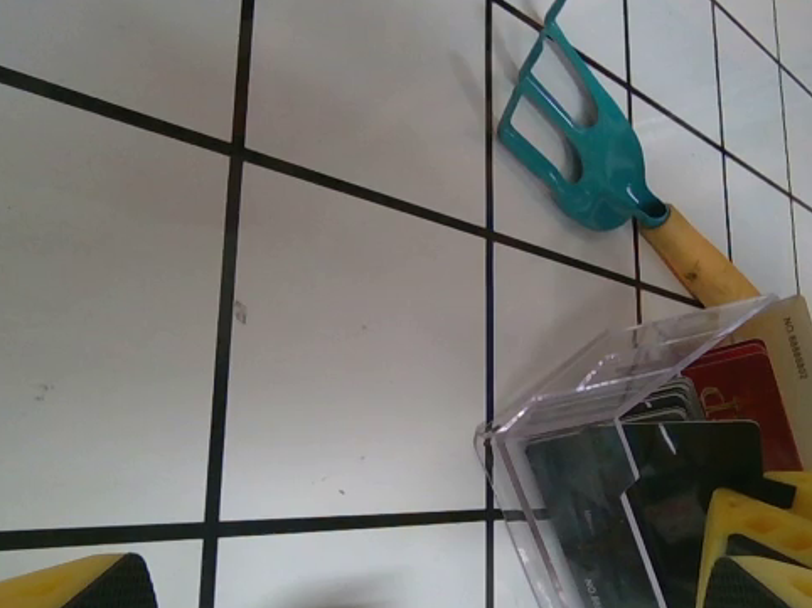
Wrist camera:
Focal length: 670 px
Would shifting the gripper to the right, as the camera sees it, shrink its sideways misalignment with the red card at (735, 383)?
Answer: yes
If I rotate the picture 90 degrees clockwise, is the gripper below or above the pale wooden handle?
Answer: above
